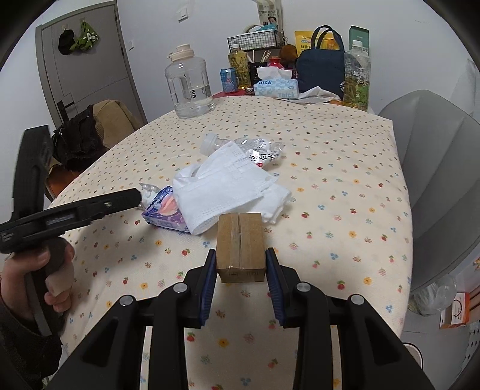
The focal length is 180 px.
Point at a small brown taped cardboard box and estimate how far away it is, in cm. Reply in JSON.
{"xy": [240, 245], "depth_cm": 11.6}
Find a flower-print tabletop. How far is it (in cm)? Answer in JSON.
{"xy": [330, 186], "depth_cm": 20.4}
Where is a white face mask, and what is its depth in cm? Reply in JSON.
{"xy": [223, 183], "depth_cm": 17.8}
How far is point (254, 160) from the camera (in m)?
0.223
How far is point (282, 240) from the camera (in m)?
0.163
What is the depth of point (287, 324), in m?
0.062
